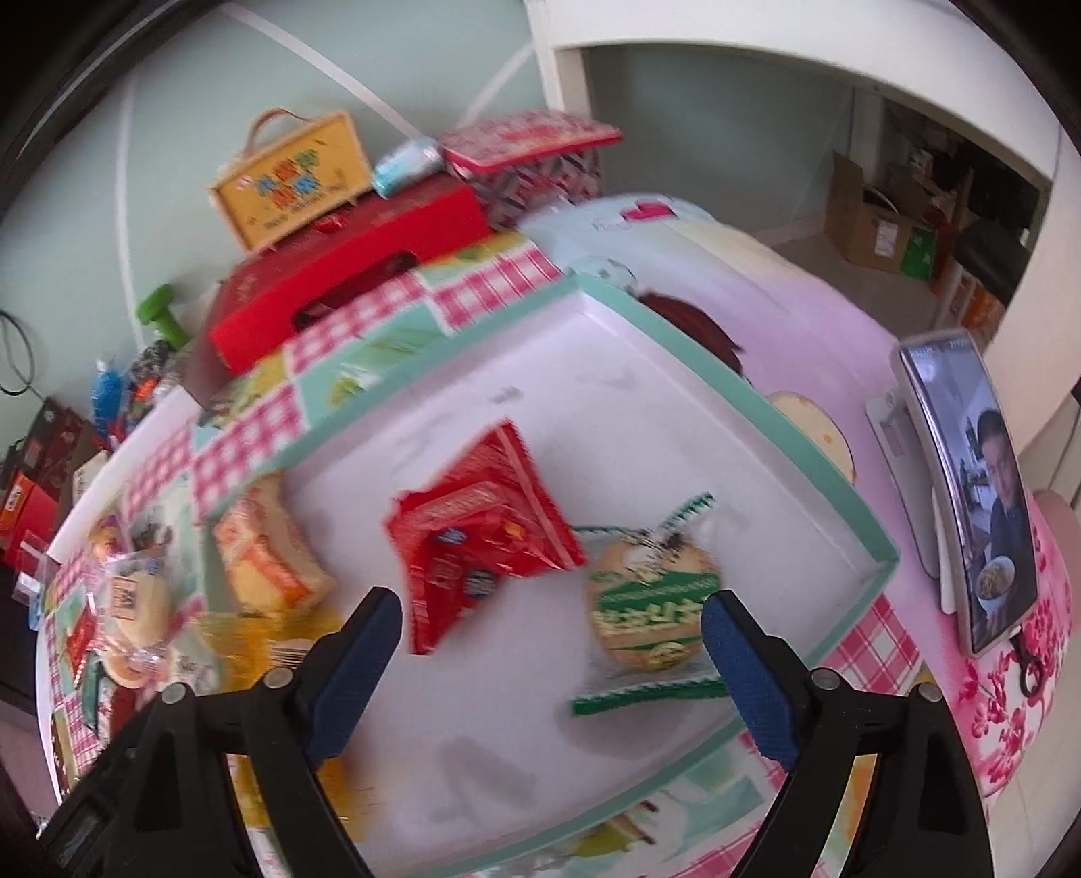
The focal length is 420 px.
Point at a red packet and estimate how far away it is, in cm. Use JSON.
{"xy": [480, 540], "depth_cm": 13.8}
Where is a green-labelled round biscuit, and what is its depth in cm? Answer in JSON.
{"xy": [647, 601], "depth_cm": 13.9}
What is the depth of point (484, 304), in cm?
28.3
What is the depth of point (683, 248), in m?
0.285
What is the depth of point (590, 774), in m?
0.129
